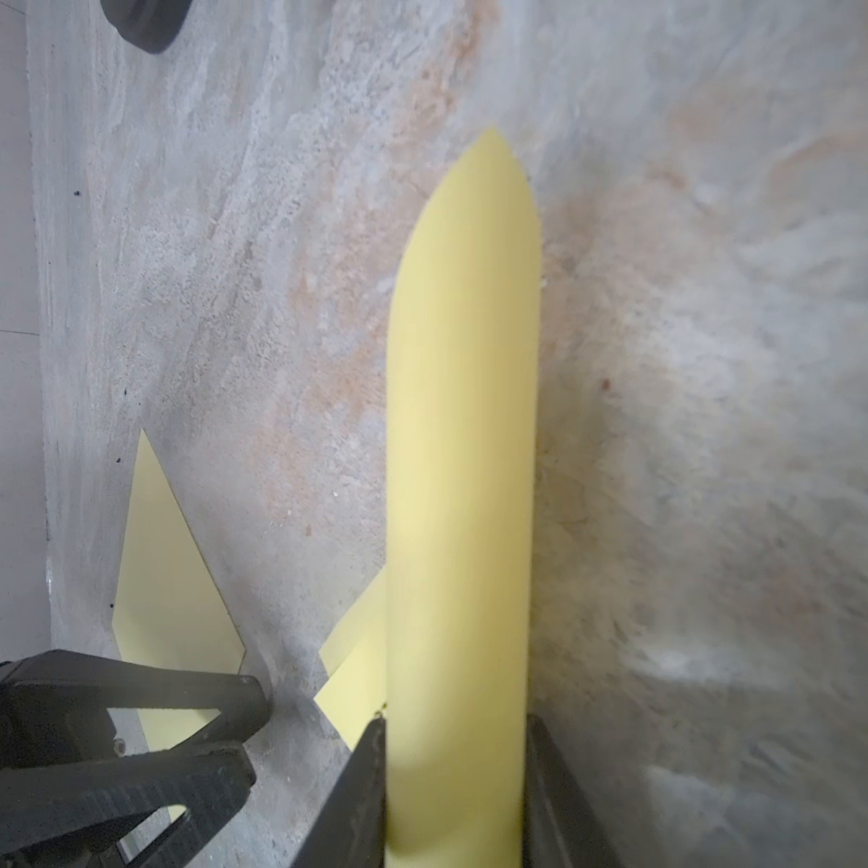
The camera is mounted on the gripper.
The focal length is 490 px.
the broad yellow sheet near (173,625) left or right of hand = Left.
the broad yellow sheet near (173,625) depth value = 24cm.
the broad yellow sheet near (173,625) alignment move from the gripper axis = 14cm to the left, 9cm down.
